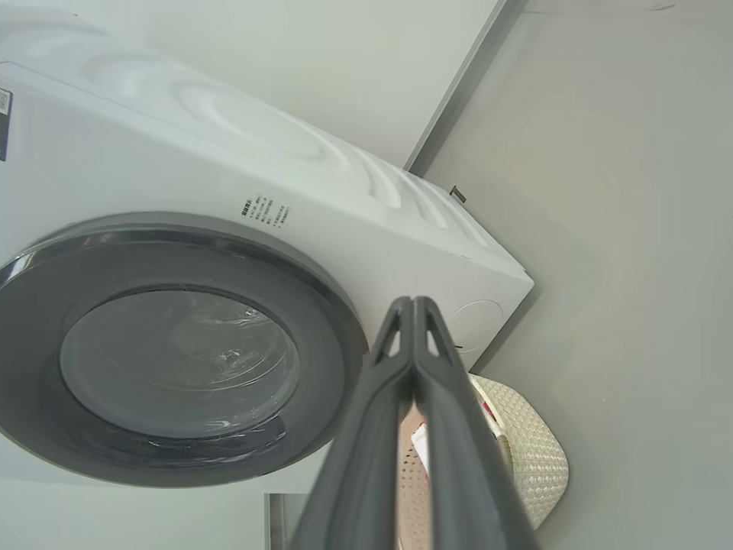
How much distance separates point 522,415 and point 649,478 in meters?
0.141

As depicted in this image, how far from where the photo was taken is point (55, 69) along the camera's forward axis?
1.026 feet

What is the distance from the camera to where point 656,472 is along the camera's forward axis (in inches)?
14.07

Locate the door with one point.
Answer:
(26,367)

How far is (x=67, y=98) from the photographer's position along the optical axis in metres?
0.276

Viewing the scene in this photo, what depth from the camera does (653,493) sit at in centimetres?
35.9

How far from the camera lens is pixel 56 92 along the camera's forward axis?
0.278 m

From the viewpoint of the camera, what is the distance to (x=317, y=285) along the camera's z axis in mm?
363

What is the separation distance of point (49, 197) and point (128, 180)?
61mm

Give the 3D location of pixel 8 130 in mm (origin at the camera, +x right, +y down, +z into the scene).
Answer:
(-255, -103, 276)

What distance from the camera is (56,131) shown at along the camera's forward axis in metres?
0.283

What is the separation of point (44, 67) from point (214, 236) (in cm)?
18.6

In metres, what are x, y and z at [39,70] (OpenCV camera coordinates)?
(-0.251, -0.157, 0.294)

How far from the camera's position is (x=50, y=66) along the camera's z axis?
12.29 inches

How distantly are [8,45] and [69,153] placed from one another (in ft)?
0.394
